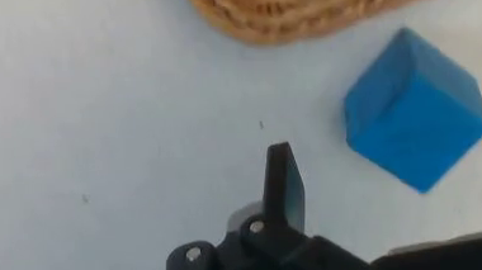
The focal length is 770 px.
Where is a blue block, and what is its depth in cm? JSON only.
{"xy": [415, 112], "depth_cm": 34.9}
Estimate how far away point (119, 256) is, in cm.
46.9
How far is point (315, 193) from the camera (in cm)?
43.8
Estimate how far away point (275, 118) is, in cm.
40.9
